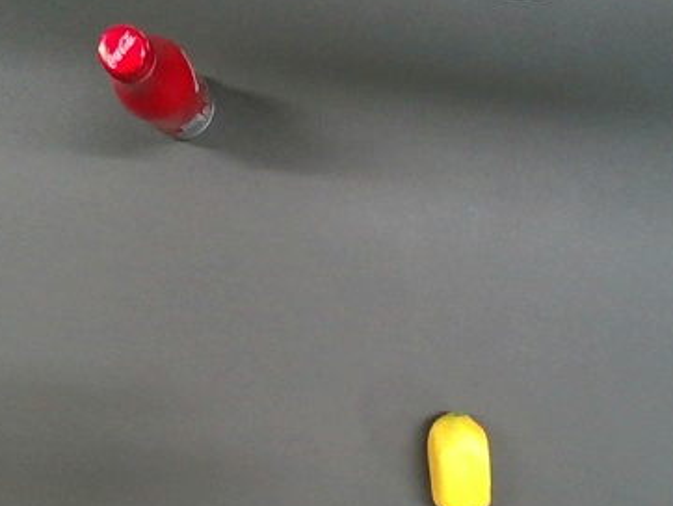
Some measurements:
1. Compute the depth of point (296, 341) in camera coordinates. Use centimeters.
58 cm
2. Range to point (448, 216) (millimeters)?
585 mm
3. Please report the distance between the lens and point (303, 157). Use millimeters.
572 mm
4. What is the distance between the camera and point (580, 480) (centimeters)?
61 cm
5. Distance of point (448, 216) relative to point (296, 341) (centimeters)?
15 cm
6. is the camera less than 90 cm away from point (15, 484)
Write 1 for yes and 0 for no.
1
